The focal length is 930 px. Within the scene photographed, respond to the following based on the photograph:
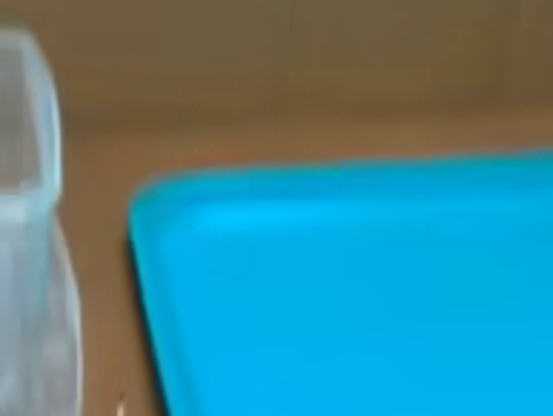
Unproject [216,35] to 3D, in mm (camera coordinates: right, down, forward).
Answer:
(-40, -107, 603)

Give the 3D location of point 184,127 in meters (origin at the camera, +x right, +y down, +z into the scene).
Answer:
(-0.062, -0.052, 0.621)

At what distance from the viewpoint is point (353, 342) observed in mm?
411

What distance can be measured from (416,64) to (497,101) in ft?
0.216

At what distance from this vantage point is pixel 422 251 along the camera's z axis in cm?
48.9

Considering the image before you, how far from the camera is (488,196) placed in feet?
1.796

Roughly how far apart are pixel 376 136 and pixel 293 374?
26.4cm

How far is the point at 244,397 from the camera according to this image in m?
0.371

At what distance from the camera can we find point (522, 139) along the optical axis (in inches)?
24.90

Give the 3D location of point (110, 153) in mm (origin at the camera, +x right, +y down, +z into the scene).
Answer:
(-104, -34, 578)

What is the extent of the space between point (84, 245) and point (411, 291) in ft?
0.528

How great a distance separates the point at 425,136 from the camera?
62.5 centimetres

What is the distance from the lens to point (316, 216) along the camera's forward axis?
0.515m

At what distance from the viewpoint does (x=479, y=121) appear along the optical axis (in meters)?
0.654

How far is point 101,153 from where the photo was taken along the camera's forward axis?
0.577m
